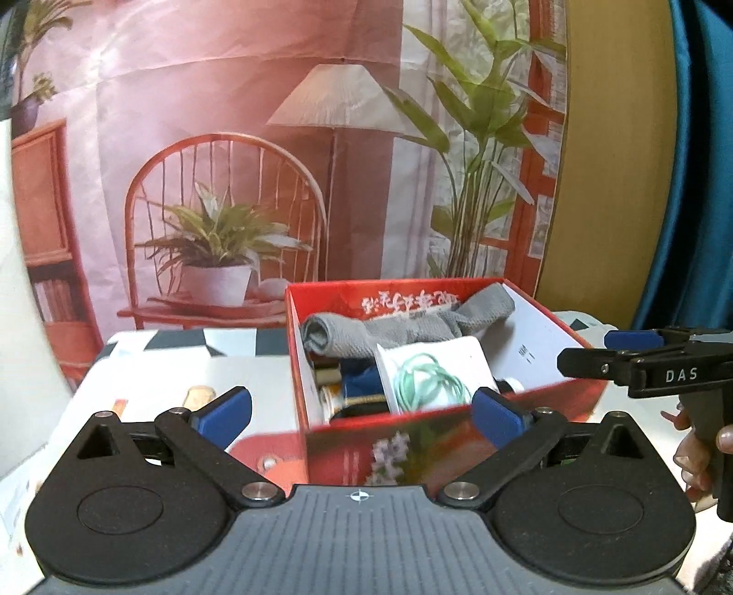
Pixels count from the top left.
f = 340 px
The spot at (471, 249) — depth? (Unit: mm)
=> I'd say 668 mm.
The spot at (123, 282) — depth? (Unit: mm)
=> I'd say 569 mm.
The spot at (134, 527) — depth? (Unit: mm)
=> I'd say 40 mm.
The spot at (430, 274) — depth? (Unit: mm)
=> I'd say 681 mm.
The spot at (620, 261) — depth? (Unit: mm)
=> I'd say 611 mm.
